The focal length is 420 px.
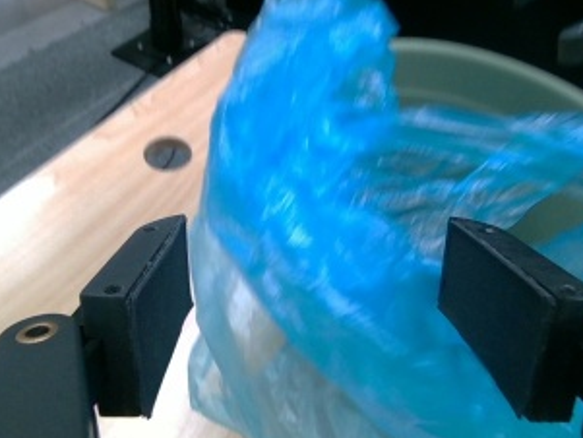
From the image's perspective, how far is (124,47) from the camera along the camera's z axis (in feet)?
5.268

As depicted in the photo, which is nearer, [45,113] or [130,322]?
[130,322]

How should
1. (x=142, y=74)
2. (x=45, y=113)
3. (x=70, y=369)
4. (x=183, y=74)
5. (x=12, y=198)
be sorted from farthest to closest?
1. (x=142, y=74)
2. (x=45, y=113)
3. (x=183, y=74)
4. (x=12, y=198)
5. (x=70, y=369)

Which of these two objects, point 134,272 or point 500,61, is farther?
point 500,61

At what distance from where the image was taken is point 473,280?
90 mm

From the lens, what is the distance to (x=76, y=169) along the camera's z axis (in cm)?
40.9

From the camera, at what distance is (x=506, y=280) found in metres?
0.078

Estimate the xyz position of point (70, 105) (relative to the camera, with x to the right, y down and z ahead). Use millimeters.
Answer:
(-753, -386, 1405)

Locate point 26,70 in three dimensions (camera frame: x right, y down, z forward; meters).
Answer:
(-0.957, -0.534, 1.479)

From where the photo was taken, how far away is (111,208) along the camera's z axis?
387 mm

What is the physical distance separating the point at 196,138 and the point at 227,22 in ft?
4.425

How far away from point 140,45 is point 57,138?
543 mm

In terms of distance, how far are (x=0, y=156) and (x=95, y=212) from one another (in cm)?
111.5

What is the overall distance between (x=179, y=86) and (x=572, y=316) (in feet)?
1.664

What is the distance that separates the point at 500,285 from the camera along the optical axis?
8.0 centimetres

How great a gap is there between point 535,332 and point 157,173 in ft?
1.303

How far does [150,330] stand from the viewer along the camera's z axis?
7.5cm

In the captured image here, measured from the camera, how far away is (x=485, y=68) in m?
0.257

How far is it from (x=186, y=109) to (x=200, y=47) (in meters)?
1.279

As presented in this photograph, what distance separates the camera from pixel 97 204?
388 mm

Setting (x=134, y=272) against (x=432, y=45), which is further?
(x=432, y=45)

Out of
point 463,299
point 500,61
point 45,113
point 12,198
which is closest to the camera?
point 463,299

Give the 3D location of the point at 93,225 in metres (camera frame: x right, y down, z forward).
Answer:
(-0.178, 0.006, 0.373)
